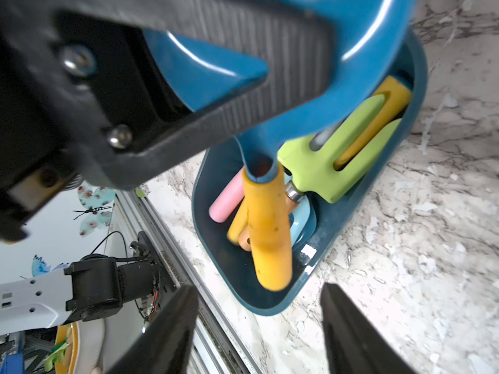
**In the left-right direction, how far is the yellow handle at pixel <396, 93> from the fingers?
[A] left by 91 millimetres [B] right by 91 millimetres**
B

**Does the TCP fall short of the yellow handle at pixel <396, 93> after 60 millimetres along its heading?
[A] Yes [B] No**
A

**In this camera frame, is the yellow handle at pixel <396, 93> above or below where the gripper is pointing, i.e. should it move up or down?
[A] down [B] up**
B

